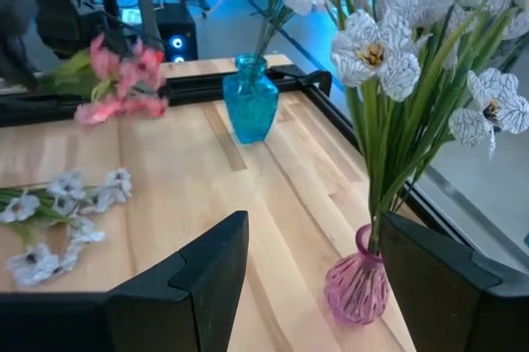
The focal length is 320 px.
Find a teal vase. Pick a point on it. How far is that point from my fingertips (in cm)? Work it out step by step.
Where the fingertips would meet: at (322, 226), depth ≈ 10.9 cm
Teal vase: at (250, 92), depth ≈ 45.4 cm
Ahead = object depth - fingertip depth = 45.4 - 10.9 = 34.5 cm
Right of the fingertips ≈ -6.9 cm
Down from the fingertips ≈ -13.3 cm
Total distance = sqrt(ahead^2 + right^2 + down^2) = sqrt(34.5^2 + (-6.9)^2 + (-13.3)^2) = 37.6 cm
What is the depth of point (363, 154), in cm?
20.4
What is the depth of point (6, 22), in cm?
29.8
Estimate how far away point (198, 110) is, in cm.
56.9
